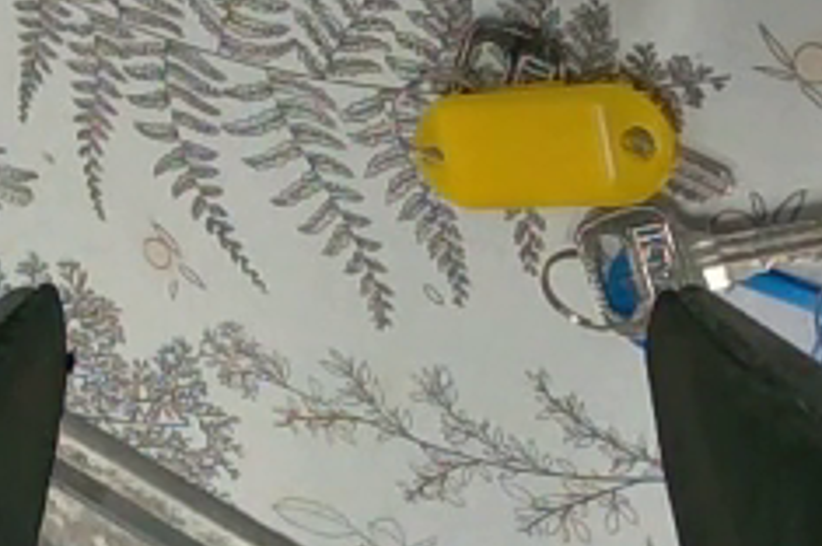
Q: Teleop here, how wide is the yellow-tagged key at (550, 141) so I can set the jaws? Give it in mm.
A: The yellow-tagged key at (550, 141): about 21 millimetres.
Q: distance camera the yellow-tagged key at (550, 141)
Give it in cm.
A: Roughly 23.7 centimetres.
